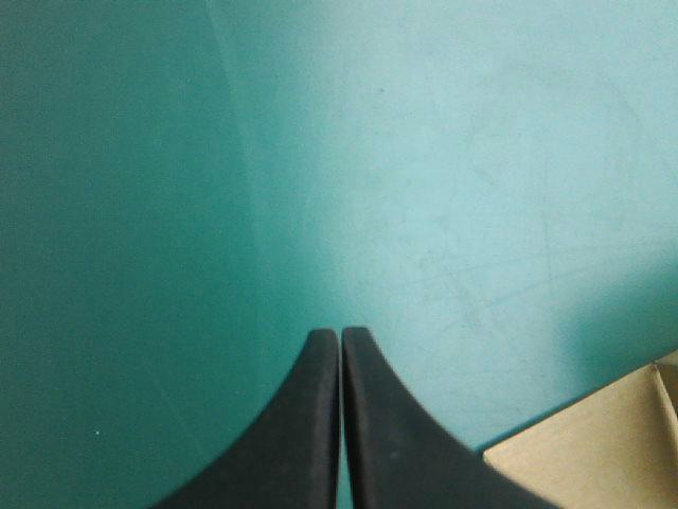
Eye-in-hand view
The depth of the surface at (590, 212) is 0.288 meters.
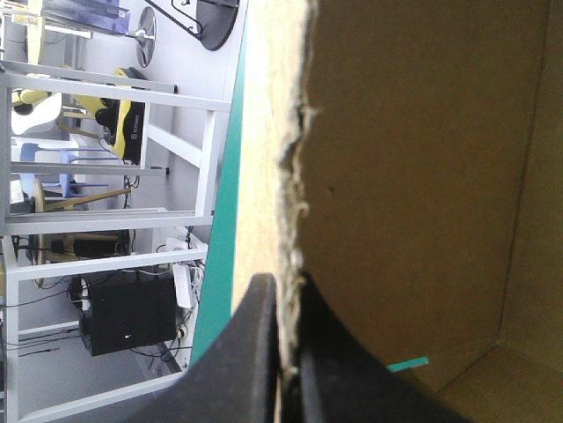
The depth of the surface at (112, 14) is 3.399 meters.
